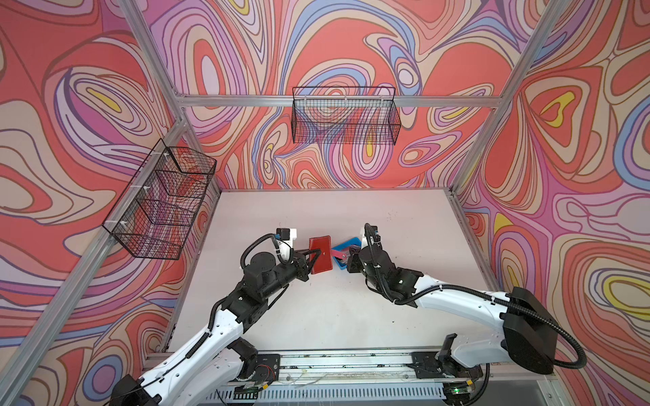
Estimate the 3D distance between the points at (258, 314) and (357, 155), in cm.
82.2
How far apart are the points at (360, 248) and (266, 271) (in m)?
0.308
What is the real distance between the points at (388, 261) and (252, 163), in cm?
82.8
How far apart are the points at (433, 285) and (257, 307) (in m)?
0.400
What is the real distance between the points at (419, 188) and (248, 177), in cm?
87.8
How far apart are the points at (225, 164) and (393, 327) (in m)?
0.986
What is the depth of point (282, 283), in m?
0.628
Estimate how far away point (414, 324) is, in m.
0.835
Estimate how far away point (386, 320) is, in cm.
84.0
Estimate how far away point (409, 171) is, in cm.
121.7
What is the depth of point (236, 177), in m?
1.221
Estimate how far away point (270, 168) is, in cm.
118.9
